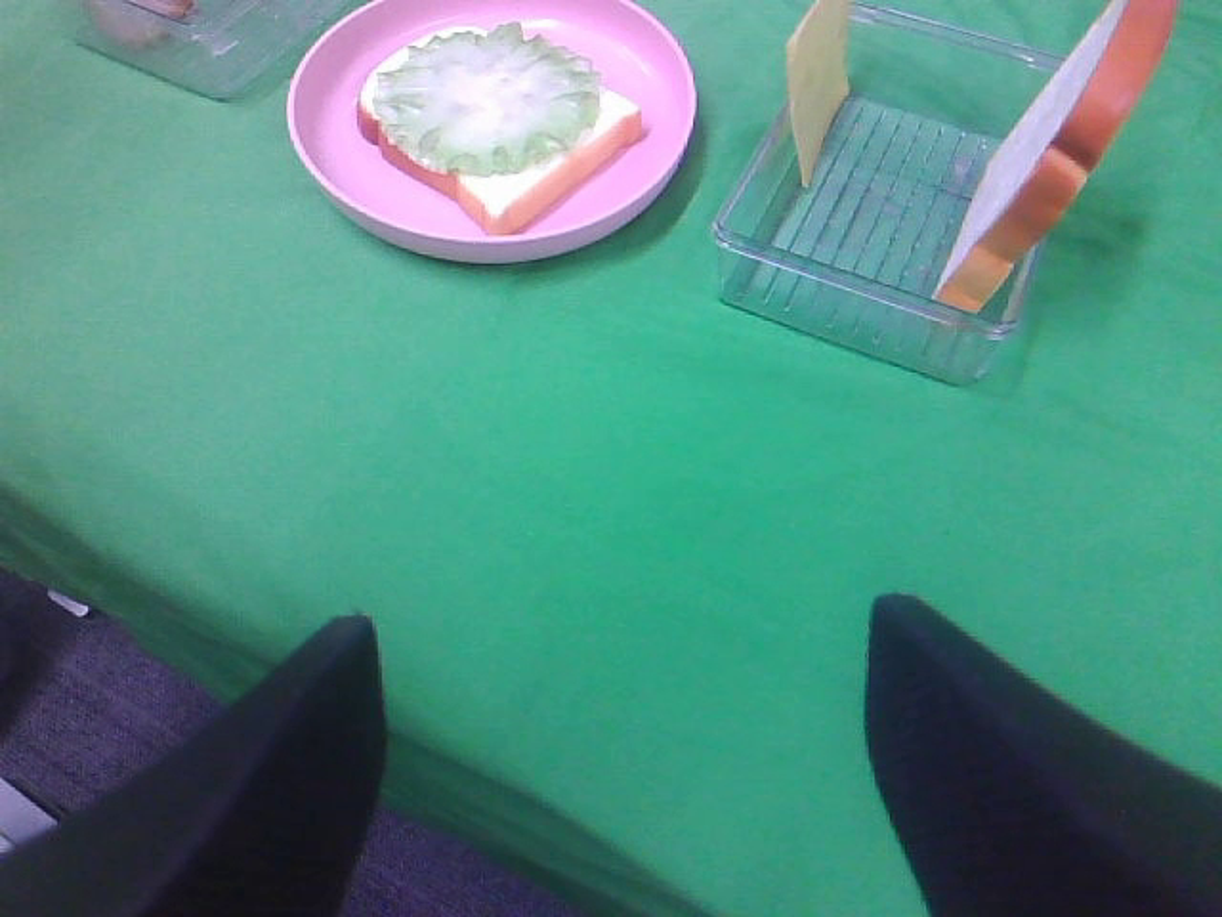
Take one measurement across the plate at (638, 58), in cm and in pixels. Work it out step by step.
Actual size: about 19.7 cm
Opposite edges: (289, 131), (690, 131)
Apparent size = 690 - 289 = 401 px
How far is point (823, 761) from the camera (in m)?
0.336
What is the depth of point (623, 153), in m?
0.502
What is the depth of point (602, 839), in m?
0.327
